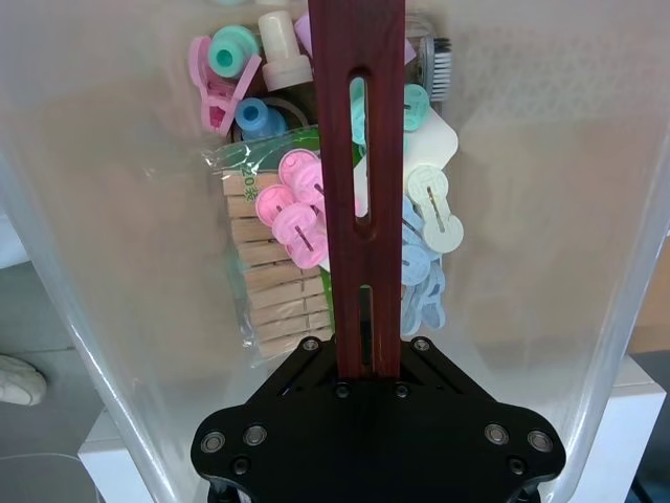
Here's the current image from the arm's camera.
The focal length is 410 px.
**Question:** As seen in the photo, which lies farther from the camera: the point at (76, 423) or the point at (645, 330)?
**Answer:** The more distant is the point at (76, 423).

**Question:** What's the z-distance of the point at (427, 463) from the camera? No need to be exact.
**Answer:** Maybe 102 millimetres.

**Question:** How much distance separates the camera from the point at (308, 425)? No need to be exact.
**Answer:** That's 113 millimetres.

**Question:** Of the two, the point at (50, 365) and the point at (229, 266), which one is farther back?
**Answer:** The point at (50, 365), it's more distant.

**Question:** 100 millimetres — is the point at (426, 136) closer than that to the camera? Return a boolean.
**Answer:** False

